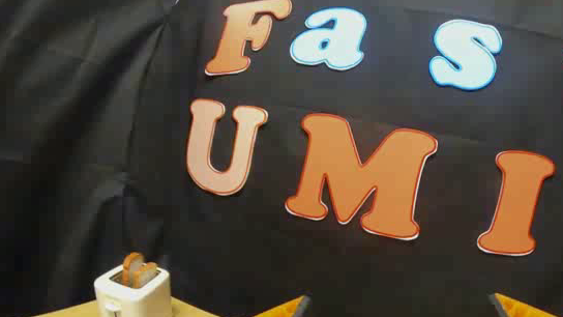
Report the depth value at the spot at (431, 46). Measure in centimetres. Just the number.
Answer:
79.2
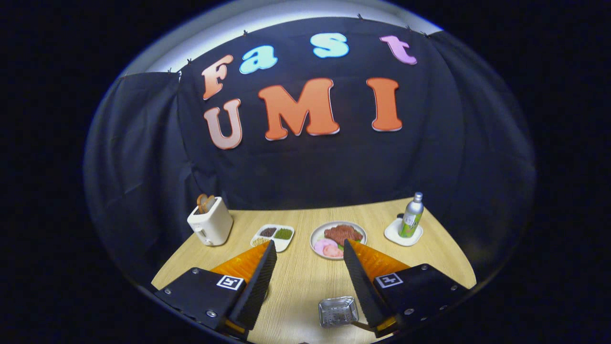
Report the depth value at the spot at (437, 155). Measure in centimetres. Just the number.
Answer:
62.1
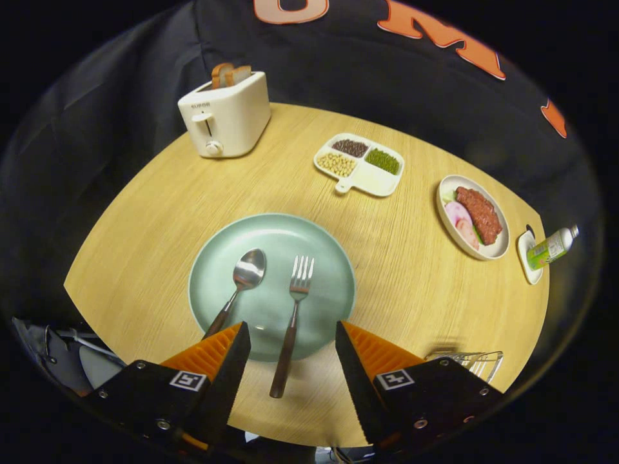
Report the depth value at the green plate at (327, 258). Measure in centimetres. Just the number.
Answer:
27.4
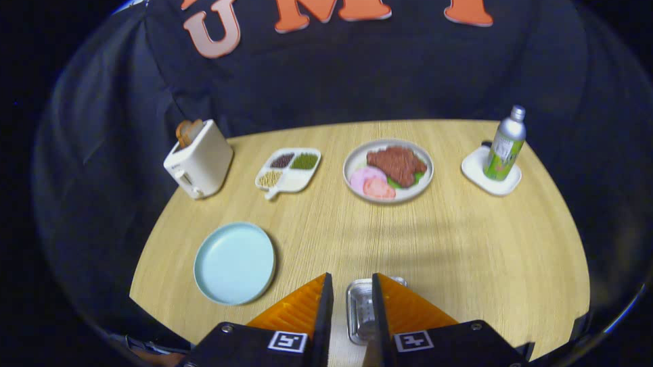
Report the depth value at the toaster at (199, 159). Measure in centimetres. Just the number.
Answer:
52.4
